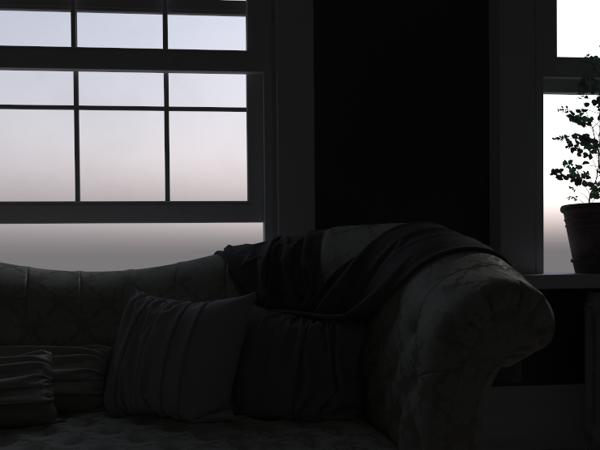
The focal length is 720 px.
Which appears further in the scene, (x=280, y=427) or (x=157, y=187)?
(x=157, y=187)

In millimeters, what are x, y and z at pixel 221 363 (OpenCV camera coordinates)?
(-269, 477, 2441)

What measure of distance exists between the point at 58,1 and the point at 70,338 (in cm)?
165

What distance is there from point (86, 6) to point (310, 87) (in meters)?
1.12

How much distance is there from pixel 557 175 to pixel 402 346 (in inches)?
67.2

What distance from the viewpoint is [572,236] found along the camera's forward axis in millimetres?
3649

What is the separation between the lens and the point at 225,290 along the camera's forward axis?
112 inches

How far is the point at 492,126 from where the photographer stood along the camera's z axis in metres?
3.74

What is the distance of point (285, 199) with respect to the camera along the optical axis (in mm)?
3466

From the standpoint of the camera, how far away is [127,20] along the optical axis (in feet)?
11.3

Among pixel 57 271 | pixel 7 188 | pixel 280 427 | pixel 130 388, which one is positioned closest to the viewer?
pixel 280 427

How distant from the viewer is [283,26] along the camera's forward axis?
350 cm

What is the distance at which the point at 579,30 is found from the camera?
3.80 m

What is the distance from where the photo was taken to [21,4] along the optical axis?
3372 millimetres

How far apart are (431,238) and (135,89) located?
175 centimetres

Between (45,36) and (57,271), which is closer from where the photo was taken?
(57,271)

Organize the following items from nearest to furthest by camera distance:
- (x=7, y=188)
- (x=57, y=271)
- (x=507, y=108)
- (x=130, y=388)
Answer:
1. (x=130, y=388)
2. (x=57, y=271)
3. (x=7, y=188)
4. (x=507, y=108)

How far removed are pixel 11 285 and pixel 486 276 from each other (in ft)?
5.96

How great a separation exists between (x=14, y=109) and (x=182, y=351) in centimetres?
168

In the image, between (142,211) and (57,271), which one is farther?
(142,211)

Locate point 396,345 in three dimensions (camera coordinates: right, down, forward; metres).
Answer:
(0.31, 0.39, 2.34)

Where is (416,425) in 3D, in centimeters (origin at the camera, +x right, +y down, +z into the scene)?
(33, 57, 204)

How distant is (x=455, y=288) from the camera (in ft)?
6.82
